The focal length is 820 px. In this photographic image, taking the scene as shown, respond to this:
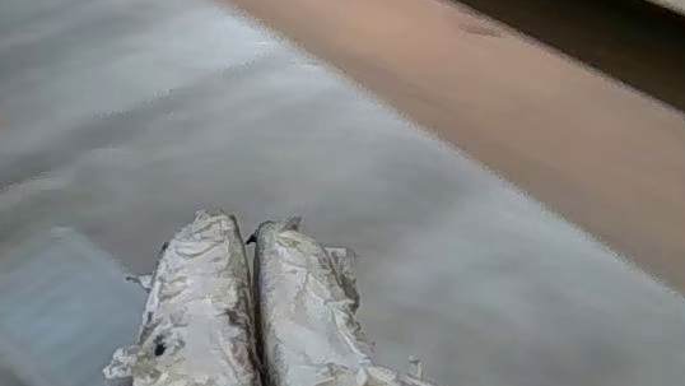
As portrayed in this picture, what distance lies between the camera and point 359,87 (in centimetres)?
136.0

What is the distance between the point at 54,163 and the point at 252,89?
1.127ft

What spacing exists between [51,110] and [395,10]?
63.1cm

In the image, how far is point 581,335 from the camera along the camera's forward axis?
966mm

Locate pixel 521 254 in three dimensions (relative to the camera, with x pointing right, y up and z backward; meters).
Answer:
(0.212, -0.079, -1.068)

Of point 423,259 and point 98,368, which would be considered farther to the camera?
point 423,259

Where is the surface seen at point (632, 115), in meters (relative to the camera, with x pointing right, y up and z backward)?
(0.404, 0.105, -1.306)

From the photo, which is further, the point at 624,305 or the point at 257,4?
the point at 257,4

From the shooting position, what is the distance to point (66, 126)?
1.259 metres

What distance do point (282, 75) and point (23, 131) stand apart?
427 millimetres

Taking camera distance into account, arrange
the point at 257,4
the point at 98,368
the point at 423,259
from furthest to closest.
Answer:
1. the point at 257,4
2. the point at 423,259
3. the point at 98,368

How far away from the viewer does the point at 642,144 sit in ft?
4.105

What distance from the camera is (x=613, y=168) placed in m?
1.209

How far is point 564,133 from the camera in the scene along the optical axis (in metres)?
1.272

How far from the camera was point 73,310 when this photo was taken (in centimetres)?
96.2

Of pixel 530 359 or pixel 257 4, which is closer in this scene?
pixel 530 359

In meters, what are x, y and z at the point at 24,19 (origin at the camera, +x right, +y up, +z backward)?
(-0.604, 0.333, -1.531)

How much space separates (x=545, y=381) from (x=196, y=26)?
0.916 metres

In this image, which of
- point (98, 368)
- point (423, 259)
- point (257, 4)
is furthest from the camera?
point (257, 4)

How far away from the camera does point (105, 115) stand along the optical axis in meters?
1.285

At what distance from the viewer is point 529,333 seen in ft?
3.169

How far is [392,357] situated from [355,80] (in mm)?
574

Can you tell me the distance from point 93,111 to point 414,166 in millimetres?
512
